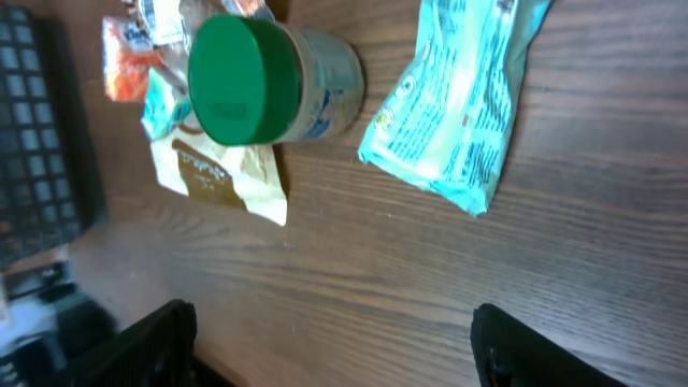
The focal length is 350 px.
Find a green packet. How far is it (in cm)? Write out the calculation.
Position in the image: (438, 133)
Endpoints: (409, 68), (515, 109)
Size in pixels = sqrt((515 - 409)^2 + (109 - 68)^2) = 114 px
Real size: about 5.3 cm
Depth = focal length * real size / size in pixels = 350 * 5.3 / 114 = 16.3 cm
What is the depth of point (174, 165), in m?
0.319
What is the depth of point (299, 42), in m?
0.178
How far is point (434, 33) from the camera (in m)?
0.161
